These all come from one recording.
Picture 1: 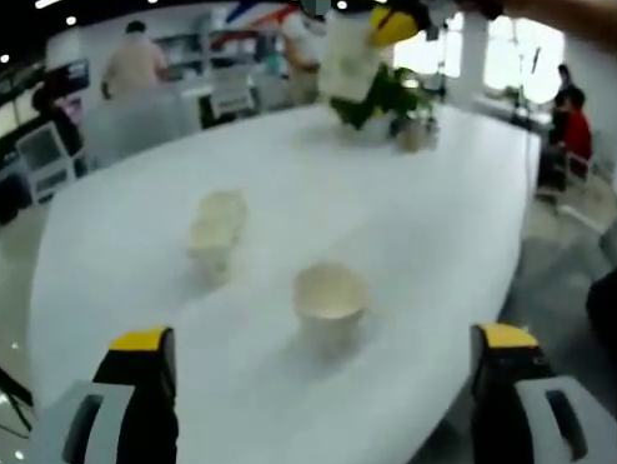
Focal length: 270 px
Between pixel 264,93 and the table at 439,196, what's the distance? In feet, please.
7.5ft

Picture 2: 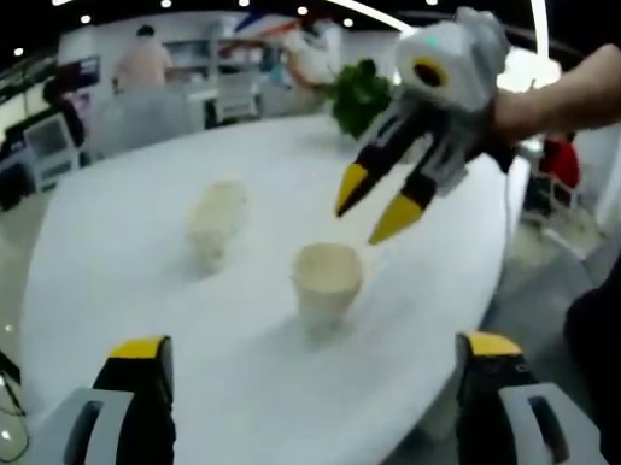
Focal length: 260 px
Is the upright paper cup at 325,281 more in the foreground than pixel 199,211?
yes

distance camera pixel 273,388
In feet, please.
0.8ft

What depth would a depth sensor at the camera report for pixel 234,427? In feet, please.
0.6ft

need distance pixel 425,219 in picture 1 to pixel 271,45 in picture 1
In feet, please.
18.5ft

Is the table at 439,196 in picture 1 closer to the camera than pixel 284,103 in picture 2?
yes

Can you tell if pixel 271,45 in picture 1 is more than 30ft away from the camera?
no

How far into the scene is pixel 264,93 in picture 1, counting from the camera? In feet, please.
7.6ft

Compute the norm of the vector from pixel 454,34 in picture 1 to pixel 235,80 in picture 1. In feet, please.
14.2ft

